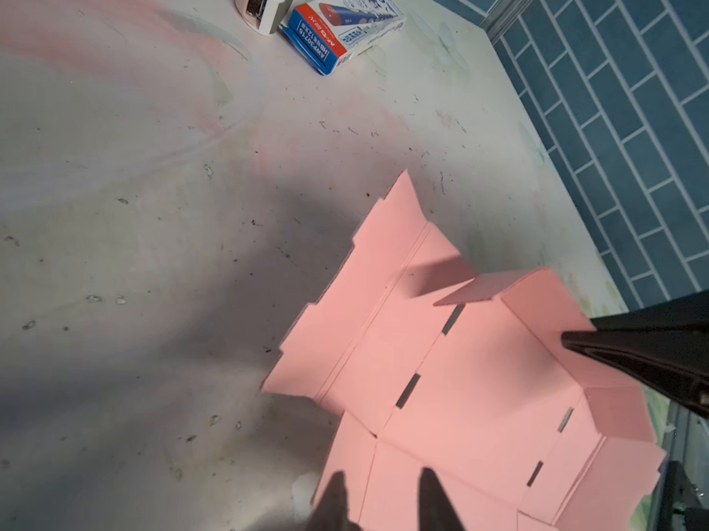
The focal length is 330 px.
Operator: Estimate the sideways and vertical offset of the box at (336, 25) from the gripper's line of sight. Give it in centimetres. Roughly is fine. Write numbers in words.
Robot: left: four centimetres, then up: sixteen centimetres
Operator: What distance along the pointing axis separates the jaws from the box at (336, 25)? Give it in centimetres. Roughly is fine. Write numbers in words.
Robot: thirty-one centimetres
